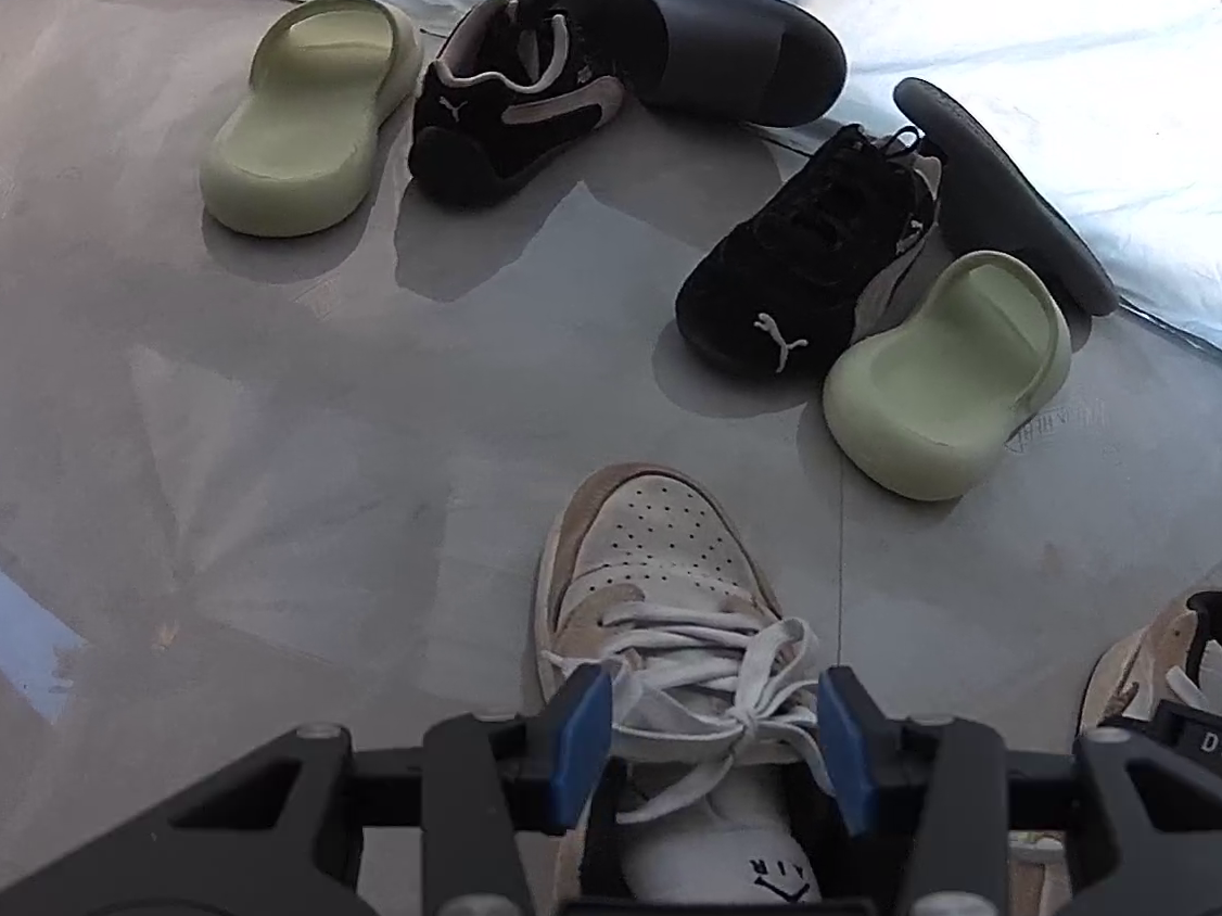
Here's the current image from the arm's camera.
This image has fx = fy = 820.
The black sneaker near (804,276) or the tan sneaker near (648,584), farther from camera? The black sneaker
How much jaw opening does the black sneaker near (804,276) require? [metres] 0.092 metres
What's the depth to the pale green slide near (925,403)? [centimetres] 42.0 centimetres
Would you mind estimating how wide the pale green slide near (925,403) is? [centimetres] 9.0 centimetres
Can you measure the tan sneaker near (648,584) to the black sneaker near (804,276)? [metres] 0.223 metres
